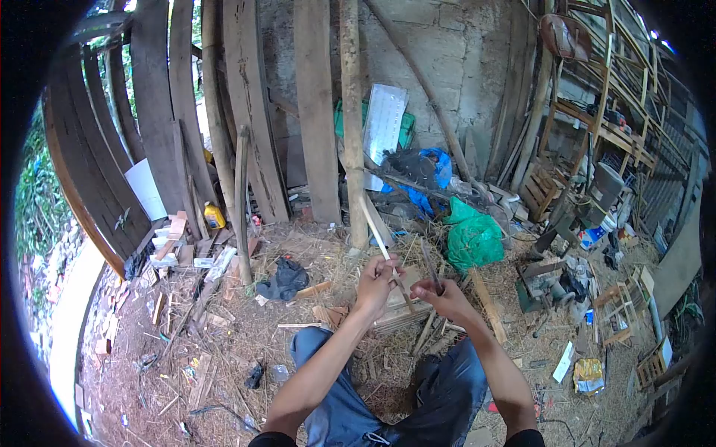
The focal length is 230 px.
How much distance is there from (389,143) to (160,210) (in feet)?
5.439

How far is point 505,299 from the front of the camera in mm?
918

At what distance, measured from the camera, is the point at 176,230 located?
1.047 meters

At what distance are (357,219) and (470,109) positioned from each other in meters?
1.150

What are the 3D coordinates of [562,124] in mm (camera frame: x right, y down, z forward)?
(1754, -952, 1327)

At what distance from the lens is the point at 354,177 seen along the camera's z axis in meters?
0.999

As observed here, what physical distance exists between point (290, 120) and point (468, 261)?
4.574 feet

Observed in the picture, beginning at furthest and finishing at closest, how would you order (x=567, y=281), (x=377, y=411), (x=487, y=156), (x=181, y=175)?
1. (x=487, y=156)
2. (x=181, y=175)
3. (x=567, y=281)
4. (x=377, y=411)

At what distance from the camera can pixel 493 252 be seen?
39.42 inches

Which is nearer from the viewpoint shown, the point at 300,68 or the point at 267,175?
the point at 300,68

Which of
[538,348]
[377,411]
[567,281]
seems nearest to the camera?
[377,411]

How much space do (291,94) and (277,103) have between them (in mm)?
244

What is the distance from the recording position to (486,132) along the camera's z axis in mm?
1404

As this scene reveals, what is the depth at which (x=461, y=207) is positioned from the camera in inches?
42.52

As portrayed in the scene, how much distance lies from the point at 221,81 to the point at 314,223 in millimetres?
1108

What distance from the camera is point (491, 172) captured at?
159.5cm

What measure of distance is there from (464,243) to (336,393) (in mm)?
868

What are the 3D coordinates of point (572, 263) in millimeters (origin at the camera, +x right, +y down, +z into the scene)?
(1278, 206, 989)

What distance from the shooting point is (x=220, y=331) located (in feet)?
2.776

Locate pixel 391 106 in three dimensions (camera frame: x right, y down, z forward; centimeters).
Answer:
(15.5, -75.6, 126.2)

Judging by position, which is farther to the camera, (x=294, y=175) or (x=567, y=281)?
(x=294, y=175)

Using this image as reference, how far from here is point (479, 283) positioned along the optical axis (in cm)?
96.3

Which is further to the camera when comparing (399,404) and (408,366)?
(408,366)
